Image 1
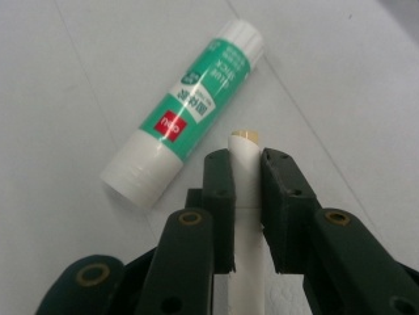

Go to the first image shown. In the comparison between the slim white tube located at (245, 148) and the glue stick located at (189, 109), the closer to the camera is the slim white tube.
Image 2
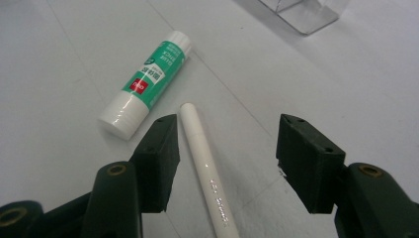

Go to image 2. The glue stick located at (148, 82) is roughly 1.0 inches across.
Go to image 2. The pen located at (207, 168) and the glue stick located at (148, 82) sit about 2.9 inches from each other.
